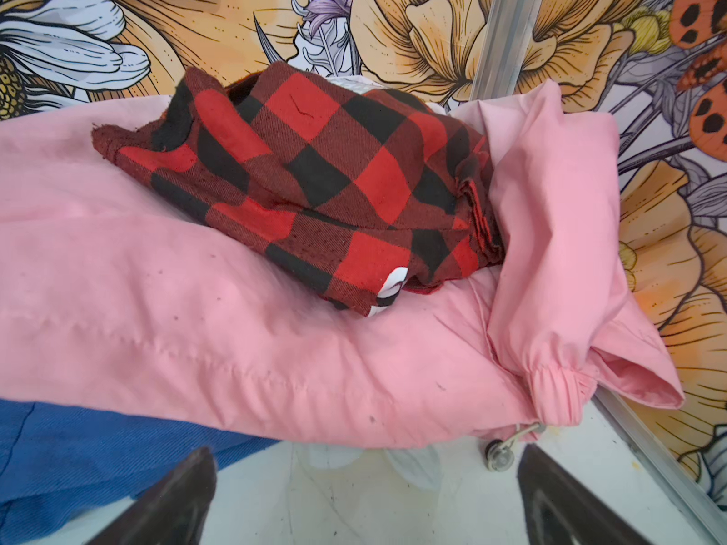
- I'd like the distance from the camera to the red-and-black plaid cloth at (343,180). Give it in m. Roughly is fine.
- 0.19 meters
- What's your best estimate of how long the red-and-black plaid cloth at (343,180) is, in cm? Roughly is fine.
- 23 centimeters
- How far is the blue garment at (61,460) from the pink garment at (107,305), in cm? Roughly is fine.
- 10 centimeters
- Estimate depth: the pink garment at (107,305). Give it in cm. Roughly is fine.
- 11 centimeters
